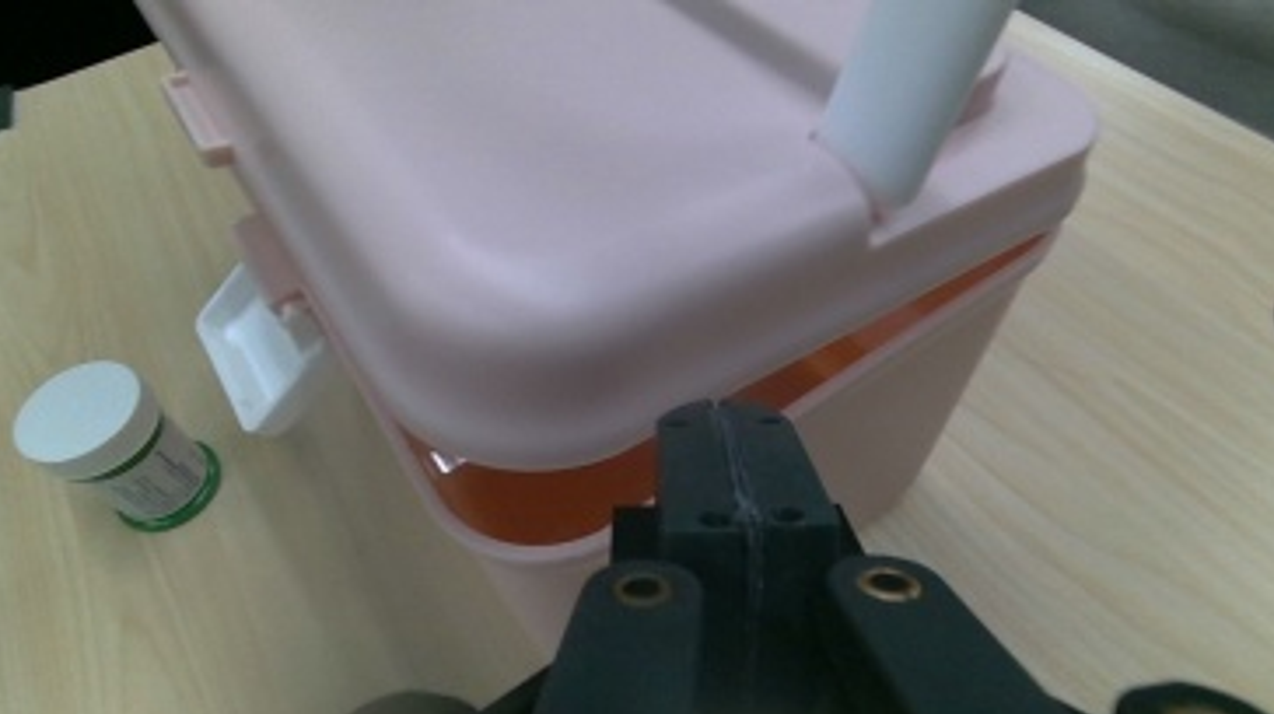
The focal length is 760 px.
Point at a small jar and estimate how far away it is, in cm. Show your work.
Pixel: (96, 432)
Edge pixels: (95, 486), (152, 397)
Size in the image = √((152 - 95)² + (486 - 397)²) = 106 px
True size ≈ 3.4 cm
Depth = focal length · true size / size in the image = 760 · 3.4 / 106 = 24.4 cm
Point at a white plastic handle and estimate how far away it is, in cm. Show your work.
Pixel: (925, 40)
Edge pixels: (849, 56), (959, 111)
Size in the image = √((959 - 849)² + (111 - 56)²) = 123 px
True size ≈ 1.8 cm
Depth = focal length · true size / size in the image = 760 · 1.8 / 123 = 11.1 cm
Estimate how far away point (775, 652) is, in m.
0.079
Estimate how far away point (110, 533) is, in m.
0.284
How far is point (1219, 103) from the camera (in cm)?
141.1
